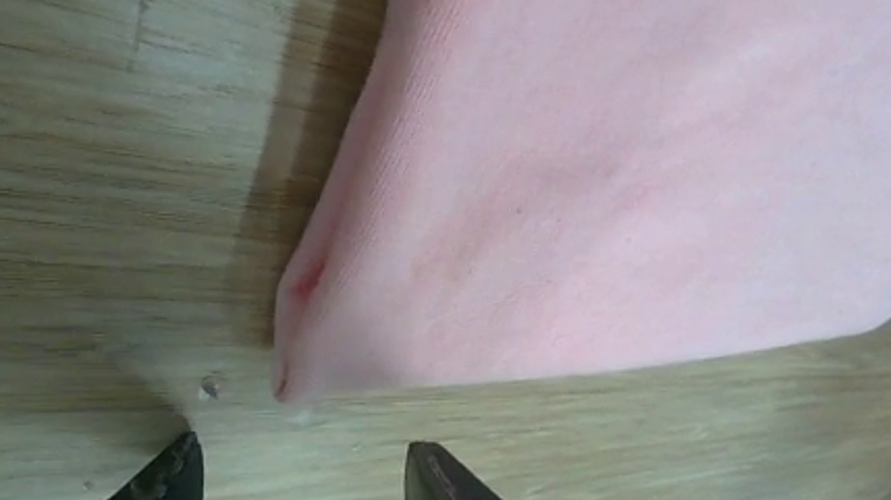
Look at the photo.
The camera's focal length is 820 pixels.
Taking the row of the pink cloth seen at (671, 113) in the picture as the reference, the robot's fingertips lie below it.
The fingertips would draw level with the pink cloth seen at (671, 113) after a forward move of 3.3 cm.
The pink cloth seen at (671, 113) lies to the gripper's right.
